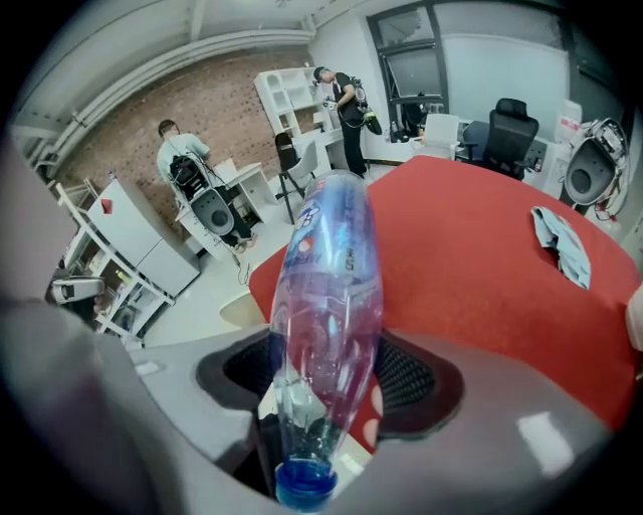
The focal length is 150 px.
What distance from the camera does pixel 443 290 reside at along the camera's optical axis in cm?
13.4

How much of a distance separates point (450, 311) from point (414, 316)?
0.04 metres

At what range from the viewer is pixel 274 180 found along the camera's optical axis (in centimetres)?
238.4

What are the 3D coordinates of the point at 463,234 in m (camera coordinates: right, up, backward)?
(0.195, 0.026, -0.169)

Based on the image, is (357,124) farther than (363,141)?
No

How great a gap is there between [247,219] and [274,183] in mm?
788

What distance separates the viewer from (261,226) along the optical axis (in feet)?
6.55

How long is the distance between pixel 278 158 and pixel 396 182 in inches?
101.92

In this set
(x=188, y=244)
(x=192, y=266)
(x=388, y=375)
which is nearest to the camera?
(x=388, y=375)

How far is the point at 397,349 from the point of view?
0.06 meters

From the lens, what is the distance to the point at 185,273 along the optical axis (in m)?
1.51

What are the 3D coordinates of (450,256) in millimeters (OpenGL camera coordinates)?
(154, -5, -155)

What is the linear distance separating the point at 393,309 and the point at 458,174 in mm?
391

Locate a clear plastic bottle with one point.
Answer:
(332, 283)

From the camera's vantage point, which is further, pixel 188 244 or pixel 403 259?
pixel 188 244

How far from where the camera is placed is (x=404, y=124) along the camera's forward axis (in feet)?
6.29

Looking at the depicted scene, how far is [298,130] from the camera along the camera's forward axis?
1957mm

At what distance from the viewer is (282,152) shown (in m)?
2.07
